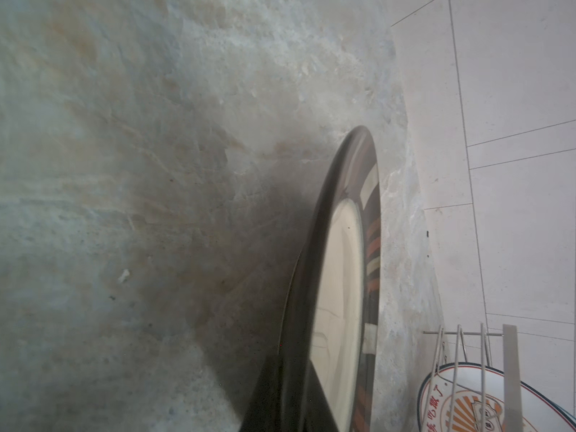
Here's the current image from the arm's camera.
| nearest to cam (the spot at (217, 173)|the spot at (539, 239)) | the spot at (217, 173) |
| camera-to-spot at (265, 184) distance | 15.6 cm |
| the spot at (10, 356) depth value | 6.9 cm |
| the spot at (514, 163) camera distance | 39.8 cm |
